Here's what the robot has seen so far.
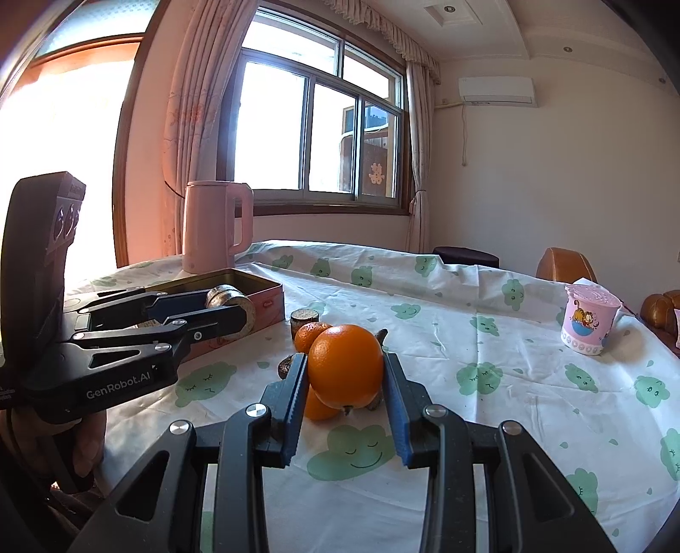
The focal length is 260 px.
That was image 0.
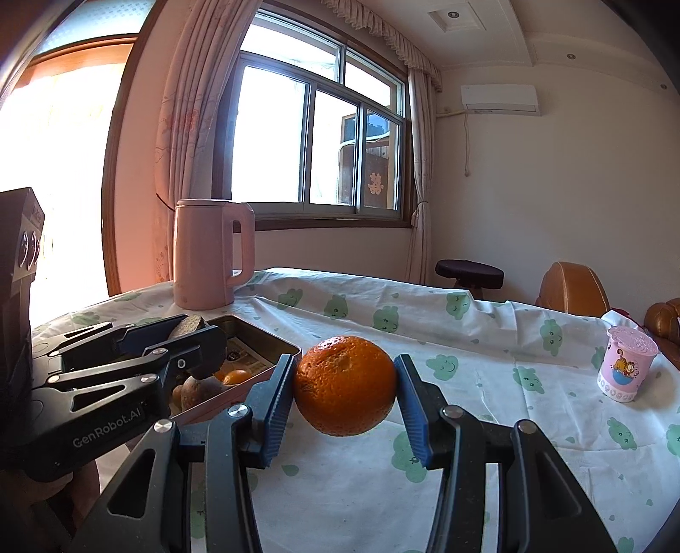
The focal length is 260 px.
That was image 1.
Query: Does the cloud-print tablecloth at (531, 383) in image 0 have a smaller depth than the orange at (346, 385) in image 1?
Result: no
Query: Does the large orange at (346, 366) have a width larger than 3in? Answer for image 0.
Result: no
